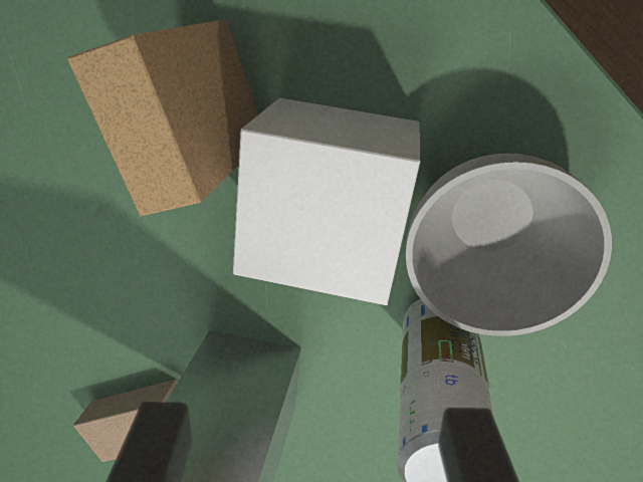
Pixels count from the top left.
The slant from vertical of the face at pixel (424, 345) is 0 deg.
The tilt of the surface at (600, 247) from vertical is 4 deg.
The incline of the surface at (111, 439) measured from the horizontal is 0 deg.
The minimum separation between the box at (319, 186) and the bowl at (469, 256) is 0.4 cm.
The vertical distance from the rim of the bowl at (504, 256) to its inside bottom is 5.5 cm.
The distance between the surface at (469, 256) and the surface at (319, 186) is 13.5 cm.
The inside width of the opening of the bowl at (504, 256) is 10.0 cm.
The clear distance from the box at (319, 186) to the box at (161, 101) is 0.7 cm.
